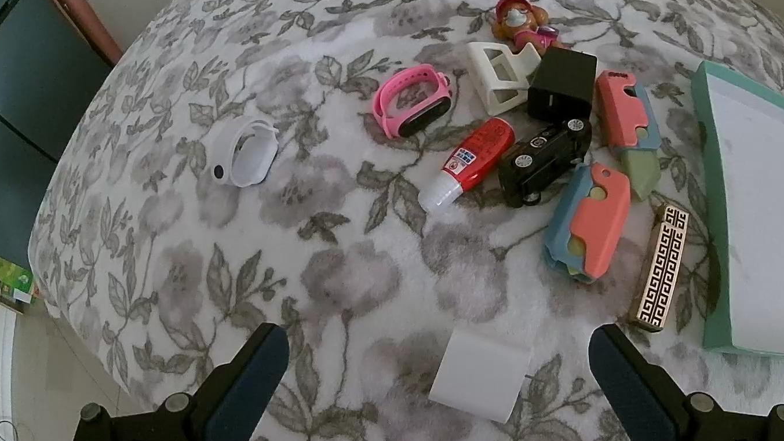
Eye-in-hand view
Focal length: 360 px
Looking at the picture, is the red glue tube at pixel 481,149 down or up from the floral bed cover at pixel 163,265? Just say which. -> Up.
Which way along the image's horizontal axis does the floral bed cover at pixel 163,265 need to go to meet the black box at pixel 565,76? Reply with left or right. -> Right.
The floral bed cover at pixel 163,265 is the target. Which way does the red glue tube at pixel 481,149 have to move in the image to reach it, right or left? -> Left.
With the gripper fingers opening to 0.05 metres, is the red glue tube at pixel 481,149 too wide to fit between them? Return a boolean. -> False
